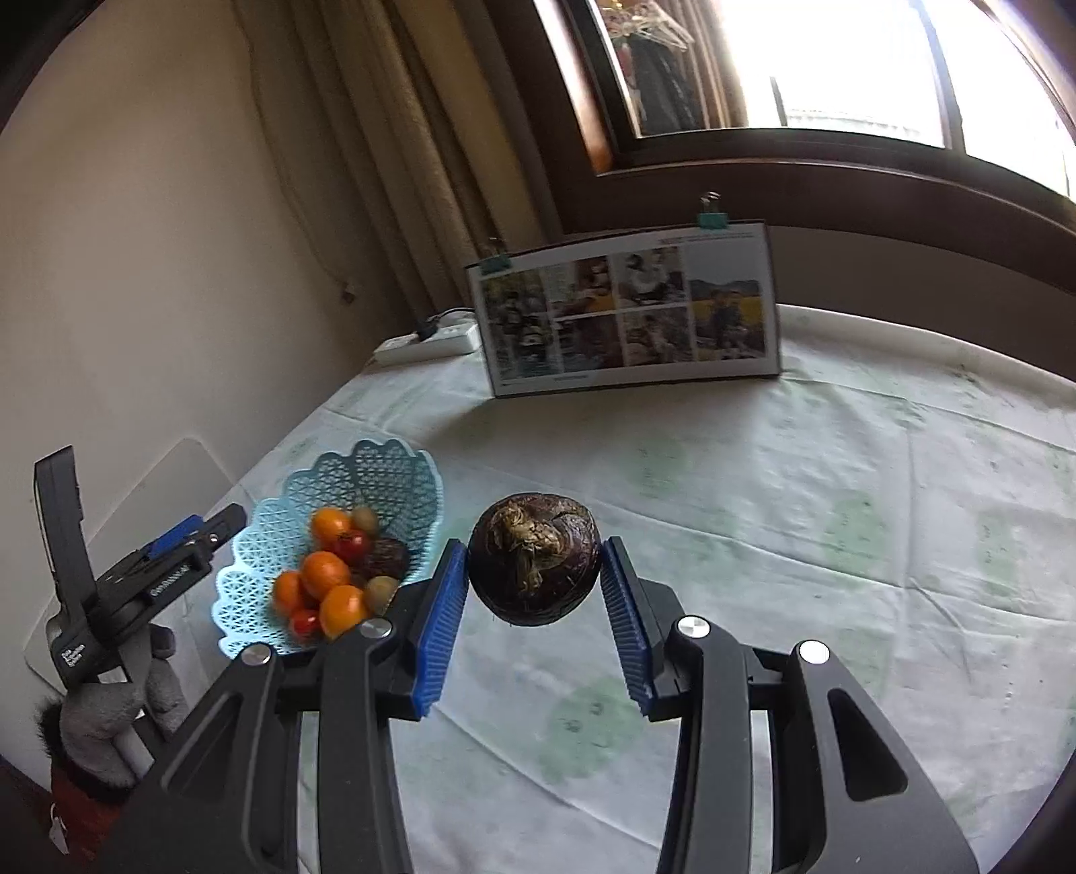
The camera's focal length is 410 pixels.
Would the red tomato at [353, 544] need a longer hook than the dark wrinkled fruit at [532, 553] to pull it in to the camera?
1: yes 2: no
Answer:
1
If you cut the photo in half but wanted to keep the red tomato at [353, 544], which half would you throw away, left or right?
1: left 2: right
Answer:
2
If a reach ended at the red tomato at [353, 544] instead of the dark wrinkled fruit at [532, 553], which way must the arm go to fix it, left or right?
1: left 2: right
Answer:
2
